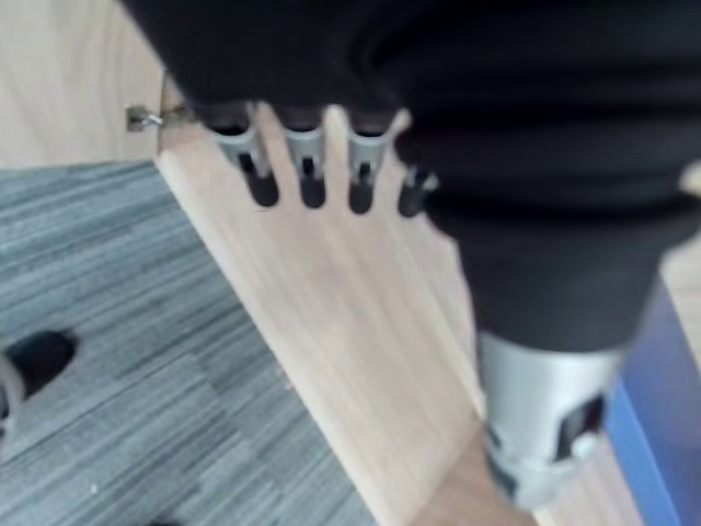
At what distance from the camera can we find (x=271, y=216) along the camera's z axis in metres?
0.59

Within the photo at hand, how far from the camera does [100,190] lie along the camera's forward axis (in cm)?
52.2

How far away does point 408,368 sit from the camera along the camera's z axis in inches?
27.08

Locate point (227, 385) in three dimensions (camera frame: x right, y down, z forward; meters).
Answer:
(-0.228, 0.197, 0.570)

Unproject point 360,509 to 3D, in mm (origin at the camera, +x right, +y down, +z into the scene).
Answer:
(2, 469, 650)

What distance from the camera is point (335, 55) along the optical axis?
51 millimetres

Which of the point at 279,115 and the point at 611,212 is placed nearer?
the point at 611,212

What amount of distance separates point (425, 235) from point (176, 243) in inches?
18.71

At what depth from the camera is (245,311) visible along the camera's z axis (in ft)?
1.99

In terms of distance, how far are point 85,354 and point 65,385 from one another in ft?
0.15

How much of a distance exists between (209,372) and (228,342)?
0.182ft

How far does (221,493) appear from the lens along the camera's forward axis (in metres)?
0.54

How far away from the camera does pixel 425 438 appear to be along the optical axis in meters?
0.68

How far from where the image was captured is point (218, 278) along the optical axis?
0.59m

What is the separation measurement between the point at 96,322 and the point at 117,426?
156mm

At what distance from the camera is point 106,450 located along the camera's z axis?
1.550ft

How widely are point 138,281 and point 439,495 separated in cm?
67.2

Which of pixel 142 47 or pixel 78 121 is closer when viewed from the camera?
pixel 142 47

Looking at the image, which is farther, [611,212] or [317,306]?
[317,306]

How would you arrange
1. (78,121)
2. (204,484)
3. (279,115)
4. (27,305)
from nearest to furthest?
(279,115) < (78,121) < (27,305) < (204,484)

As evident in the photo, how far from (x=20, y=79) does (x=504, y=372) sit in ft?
1.47

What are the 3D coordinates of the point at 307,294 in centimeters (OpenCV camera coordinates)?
(-9.6, 4.3, 60.2)

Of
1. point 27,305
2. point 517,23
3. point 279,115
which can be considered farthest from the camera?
point 27,305
